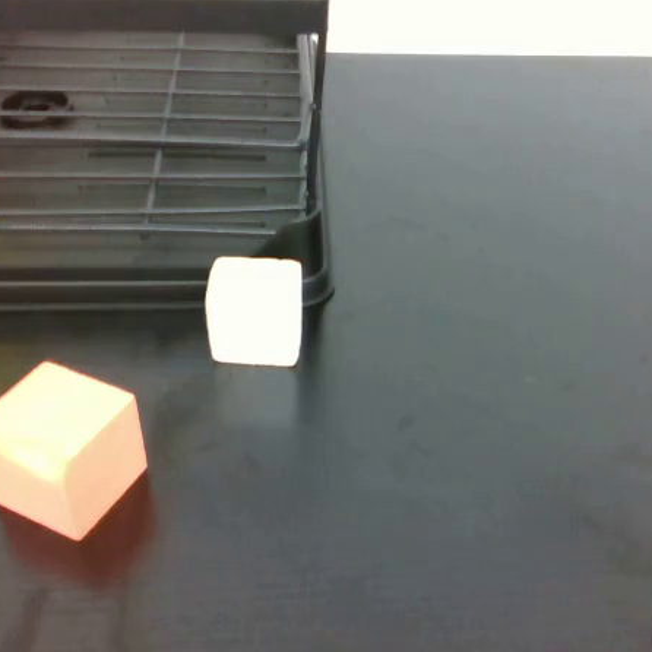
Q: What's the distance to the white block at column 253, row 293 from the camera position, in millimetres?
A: 361 millimetres
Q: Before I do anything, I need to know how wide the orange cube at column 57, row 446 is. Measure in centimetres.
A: 5.4 centimetres
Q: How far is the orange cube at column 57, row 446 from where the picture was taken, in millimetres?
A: 280 millimetres
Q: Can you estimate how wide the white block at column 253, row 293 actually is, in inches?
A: 1.5 inches
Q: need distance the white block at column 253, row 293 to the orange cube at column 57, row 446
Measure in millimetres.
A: 109 millimetres
